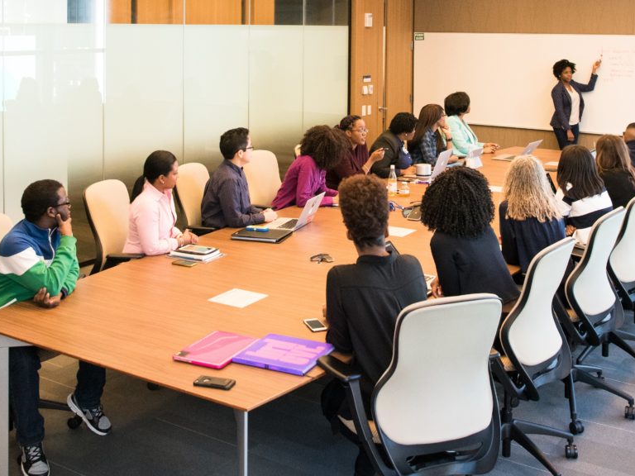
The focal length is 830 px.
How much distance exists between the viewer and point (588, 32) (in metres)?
10.2

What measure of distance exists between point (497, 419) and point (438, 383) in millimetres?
343

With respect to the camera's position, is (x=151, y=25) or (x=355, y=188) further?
(x=151, y=25)

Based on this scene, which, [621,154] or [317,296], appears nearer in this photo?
[317,296]

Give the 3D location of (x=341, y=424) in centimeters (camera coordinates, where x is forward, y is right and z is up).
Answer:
(310, 9, -69)

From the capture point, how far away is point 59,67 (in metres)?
6.43

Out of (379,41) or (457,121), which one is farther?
(379,41)

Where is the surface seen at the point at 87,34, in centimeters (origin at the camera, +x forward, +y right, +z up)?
(658, -180, 160)

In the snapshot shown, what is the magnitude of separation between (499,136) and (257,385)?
29.1 ft

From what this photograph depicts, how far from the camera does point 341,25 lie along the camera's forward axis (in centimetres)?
999

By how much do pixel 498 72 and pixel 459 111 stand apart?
3.07 metres

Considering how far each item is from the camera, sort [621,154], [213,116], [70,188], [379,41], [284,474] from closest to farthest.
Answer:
[284,474], [621,154], [70,188], [213,116], [379,41]

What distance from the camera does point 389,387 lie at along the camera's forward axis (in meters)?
2.77

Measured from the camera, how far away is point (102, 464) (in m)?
3.70

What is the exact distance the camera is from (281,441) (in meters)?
3.91

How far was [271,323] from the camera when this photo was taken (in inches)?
136

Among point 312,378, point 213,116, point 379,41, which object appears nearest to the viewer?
point 312,378

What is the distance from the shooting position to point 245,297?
3802 millimetres

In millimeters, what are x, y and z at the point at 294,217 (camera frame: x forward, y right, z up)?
(5486, -149, 133)

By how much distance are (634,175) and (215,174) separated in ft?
9.10

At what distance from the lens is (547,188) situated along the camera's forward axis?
423 centimetres

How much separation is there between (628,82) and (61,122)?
22.4ft

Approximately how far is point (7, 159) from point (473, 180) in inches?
152
